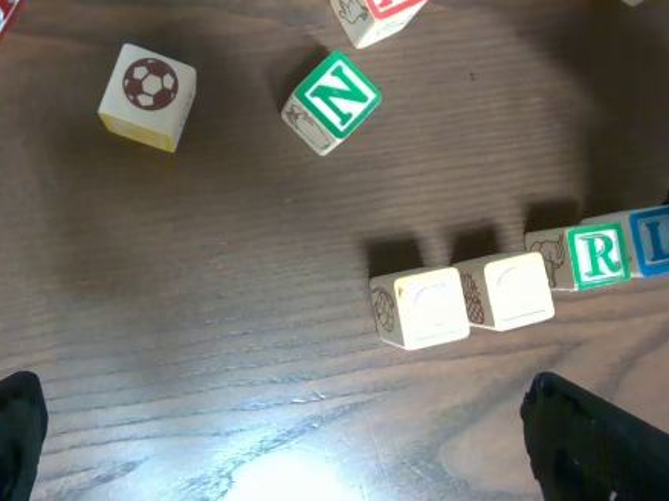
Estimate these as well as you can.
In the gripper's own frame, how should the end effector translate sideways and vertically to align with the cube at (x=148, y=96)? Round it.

Left by 0.05 metres / up by 0.03 metres

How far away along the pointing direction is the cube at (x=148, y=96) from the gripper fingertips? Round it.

Approximately 0.12 metres

